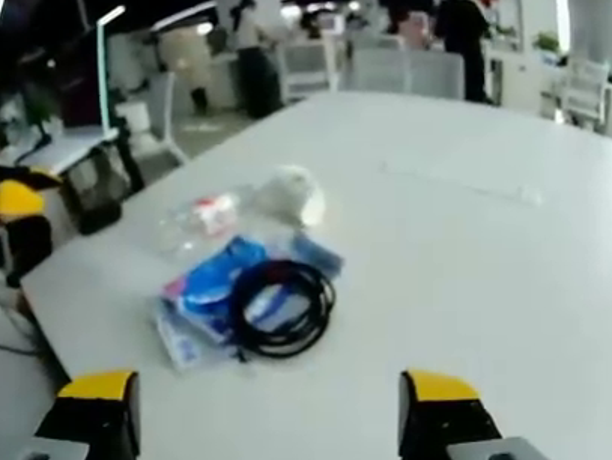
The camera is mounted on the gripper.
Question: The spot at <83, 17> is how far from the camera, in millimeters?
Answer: 480mm

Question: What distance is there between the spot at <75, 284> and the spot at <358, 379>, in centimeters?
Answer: 41.9cm

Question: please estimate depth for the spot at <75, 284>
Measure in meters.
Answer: 0.388m

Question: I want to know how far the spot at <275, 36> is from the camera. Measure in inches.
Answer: 121.9in

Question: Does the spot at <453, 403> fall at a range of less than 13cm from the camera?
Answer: yes

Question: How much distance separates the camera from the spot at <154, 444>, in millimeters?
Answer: 206mm

